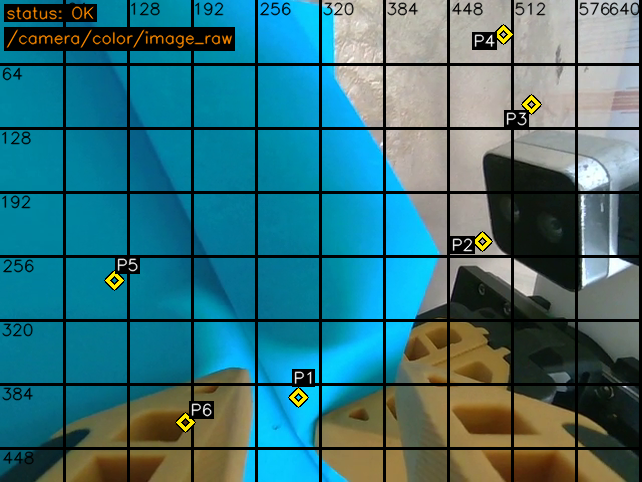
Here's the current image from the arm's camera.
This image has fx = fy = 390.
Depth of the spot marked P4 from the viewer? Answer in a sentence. From where the picture was taken, the spot marked P4 is about 20.1 centimeters away.
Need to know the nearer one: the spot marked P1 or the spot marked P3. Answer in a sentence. The nearer to the camera, of the spot marked P1 and the spot marked P3, is the spot marked P1.
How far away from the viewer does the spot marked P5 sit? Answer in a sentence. The distance between the camera and the spot marked P5 comes out to 7.8 centimeters.
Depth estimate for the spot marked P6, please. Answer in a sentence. The range from the camera to the spot marked P6 is 7.2 centimeters.
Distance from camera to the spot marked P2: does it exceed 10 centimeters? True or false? True.
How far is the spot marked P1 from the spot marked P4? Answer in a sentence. Going straight from the spot marked P1 to the spot marked P4 covers 20.3 centimeters.
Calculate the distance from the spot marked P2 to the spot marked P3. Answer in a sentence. The direct distance between the spot marked P2 and the spot marked P3 works out to 10.3 centimeters.
